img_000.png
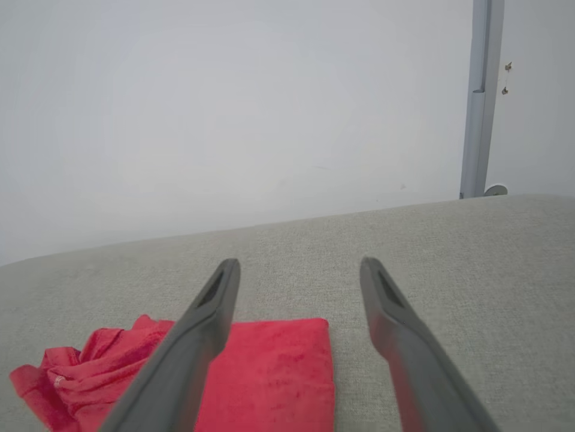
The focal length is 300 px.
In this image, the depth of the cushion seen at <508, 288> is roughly 24.3 centimeters.
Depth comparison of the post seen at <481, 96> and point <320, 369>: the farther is the post seen at <481, 96>.
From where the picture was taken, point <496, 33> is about 41.8 centimeters away.
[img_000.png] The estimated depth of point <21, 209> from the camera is 67.3 centimeters.
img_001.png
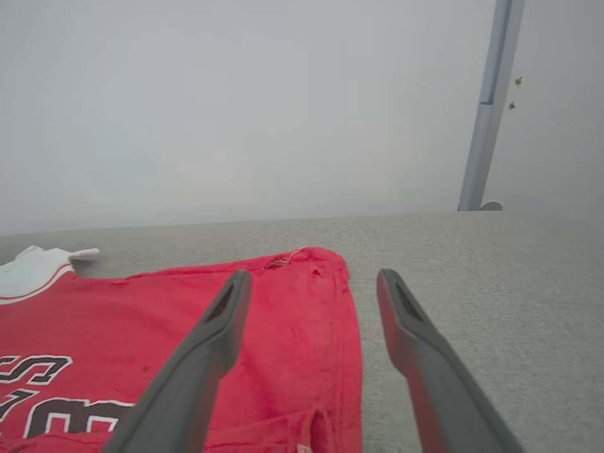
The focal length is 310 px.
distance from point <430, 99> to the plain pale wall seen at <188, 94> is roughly 37.7 centimeters
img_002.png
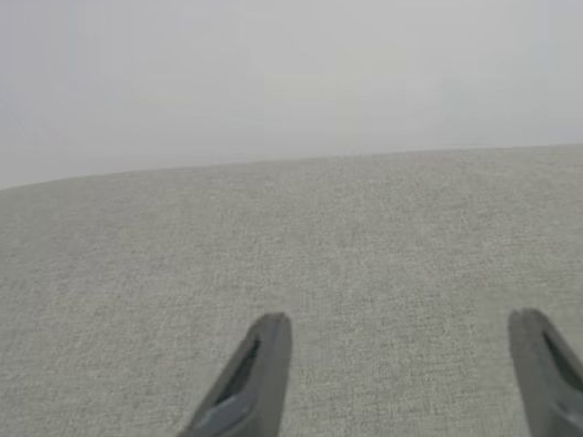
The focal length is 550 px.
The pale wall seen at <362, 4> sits 50.3 centimeters from the camera.
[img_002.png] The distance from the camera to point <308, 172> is 39.3 centimeters.
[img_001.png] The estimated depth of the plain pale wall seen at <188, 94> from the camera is 48.5 centimeters.
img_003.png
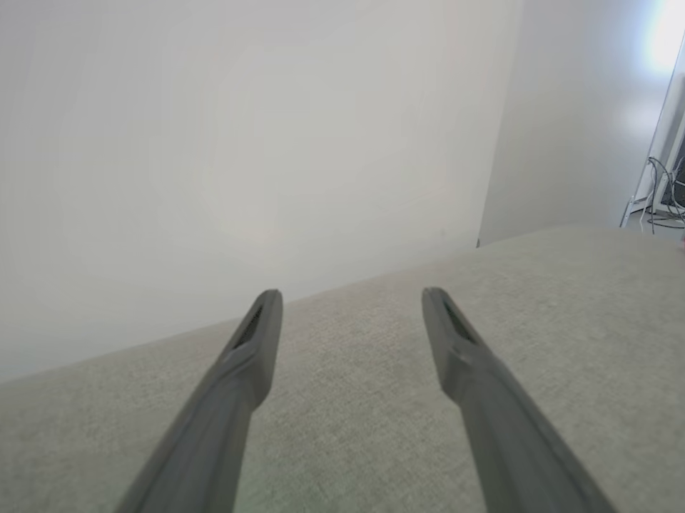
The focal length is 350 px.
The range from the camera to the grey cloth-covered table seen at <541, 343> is 20.4 centimeters.
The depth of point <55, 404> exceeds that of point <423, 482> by 4.6 centimeters.
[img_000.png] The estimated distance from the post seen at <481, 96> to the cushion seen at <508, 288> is 36.0 centimeters.
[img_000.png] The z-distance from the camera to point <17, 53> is 47.9 centimeters.
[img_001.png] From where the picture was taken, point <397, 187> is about 55.6 centimeters away.
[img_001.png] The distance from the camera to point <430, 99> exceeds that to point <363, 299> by 21.0 centimeters.
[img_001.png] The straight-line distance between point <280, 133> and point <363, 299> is 34.3 centimeters.
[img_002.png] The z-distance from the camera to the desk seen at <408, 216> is 31.5 centimeters.
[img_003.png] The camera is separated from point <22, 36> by 22.9 centimeters.
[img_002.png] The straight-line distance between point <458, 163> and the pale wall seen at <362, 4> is 20.7 centimeters.
